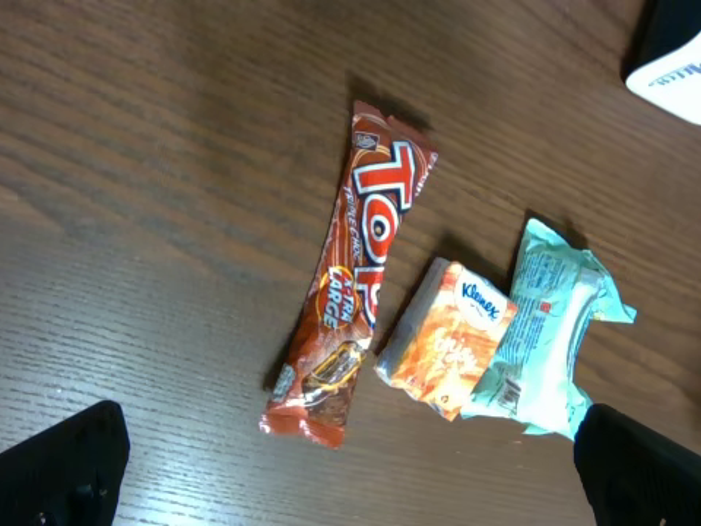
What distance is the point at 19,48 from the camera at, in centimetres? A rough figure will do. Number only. 20
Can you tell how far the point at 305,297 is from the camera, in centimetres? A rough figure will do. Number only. 26
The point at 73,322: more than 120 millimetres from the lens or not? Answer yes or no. Yes
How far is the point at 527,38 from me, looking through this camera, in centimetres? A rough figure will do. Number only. 27
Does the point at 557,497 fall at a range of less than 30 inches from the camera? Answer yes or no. Yes
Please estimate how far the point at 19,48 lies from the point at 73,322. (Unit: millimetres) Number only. 124
